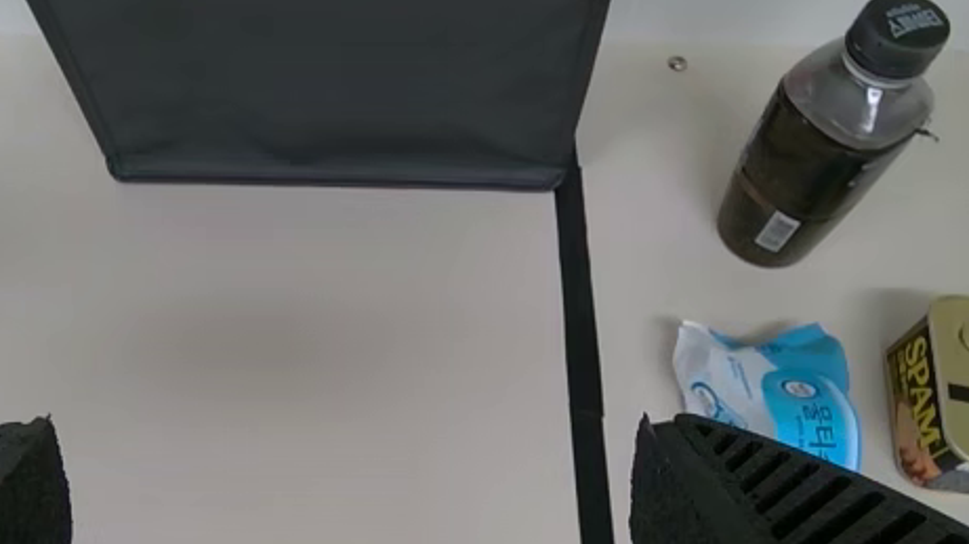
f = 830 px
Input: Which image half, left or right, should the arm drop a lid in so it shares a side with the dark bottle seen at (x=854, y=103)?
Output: right
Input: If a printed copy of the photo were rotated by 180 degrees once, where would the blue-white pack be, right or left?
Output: left
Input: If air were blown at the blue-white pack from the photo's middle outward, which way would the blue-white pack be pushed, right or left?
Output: right
